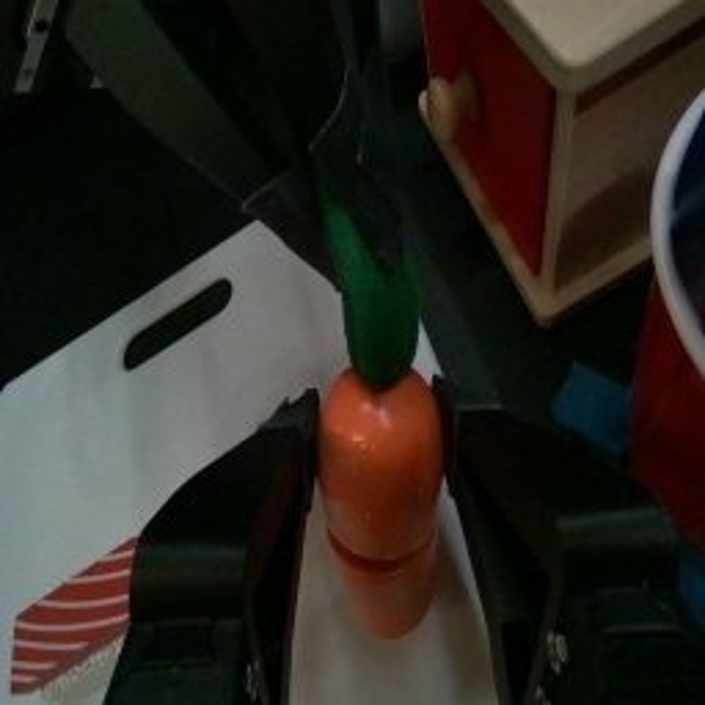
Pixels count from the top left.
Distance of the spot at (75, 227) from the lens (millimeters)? 358 millimeters.
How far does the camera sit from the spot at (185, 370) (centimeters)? 26 centimeters.
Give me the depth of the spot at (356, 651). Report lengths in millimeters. 173 millimeters.
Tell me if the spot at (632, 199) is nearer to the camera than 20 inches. Yes.
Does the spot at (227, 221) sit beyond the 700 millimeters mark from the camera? No.
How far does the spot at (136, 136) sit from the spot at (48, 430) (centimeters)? 22 centimeters.
